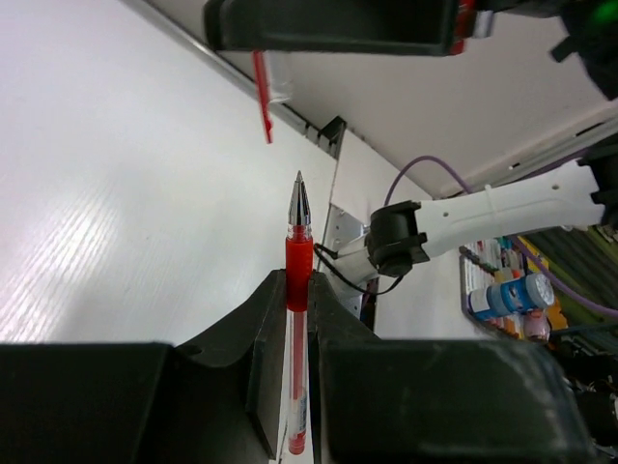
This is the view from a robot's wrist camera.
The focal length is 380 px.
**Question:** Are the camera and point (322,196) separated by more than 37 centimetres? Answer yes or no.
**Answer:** Yes.

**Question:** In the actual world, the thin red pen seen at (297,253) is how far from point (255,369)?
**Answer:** ~7.5 centimetres.

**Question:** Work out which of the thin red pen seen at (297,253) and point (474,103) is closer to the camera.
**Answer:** The thin red pen seen at (297,253).

